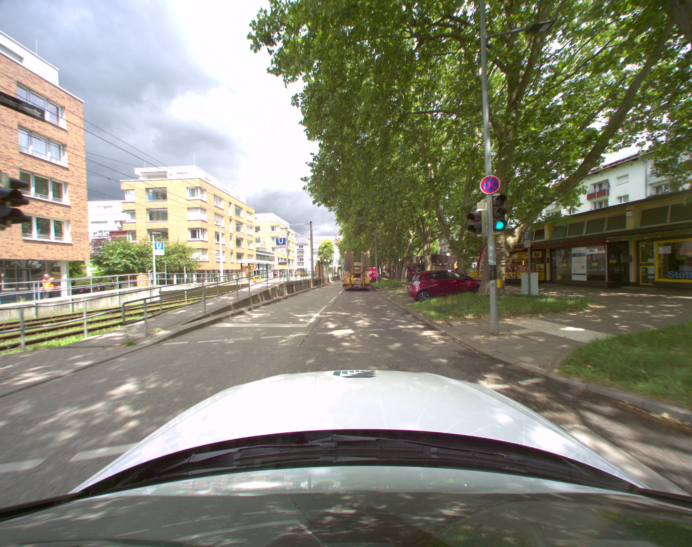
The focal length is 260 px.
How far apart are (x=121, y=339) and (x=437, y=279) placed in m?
11.6

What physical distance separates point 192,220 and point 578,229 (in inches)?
1582

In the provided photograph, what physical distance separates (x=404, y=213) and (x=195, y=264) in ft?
88.3

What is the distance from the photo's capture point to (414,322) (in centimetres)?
830

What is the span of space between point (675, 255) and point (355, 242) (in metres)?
42.7

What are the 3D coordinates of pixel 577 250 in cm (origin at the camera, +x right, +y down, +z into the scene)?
(1242, -115, 1416)

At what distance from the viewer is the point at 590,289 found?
12.6m

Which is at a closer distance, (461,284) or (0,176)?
(0,176)

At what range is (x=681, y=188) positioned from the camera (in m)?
11.6

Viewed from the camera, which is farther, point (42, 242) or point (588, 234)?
point (42, 242)

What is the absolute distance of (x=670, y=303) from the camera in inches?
303

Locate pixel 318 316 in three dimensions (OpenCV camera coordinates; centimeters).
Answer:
(-120, 163, 956)

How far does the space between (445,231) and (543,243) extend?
242 inches

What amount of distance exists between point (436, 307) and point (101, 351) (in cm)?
915

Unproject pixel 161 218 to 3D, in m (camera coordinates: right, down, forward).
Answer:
(-27.38, -7.56, 37.34)

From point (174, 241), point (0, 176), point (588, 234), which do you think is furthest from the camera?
point (174, 241)

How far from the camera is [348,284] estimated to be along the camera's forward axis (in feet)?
74.7

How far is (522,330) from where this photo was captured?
6233 millimetres

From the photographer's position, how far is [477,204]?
6337 mm

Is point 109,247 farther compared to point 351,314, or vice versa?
point 109,247

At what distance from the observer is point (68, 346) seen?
582 cm

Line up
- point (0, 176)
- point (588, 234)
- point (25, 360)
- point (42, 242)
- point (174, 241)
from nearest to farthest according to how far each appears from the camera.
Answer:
point (0, 176)
point (25, 360)
point (588, 234)
point (42, 242)
point (174, 241)

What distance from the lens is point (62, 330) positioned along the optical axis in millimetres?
8064
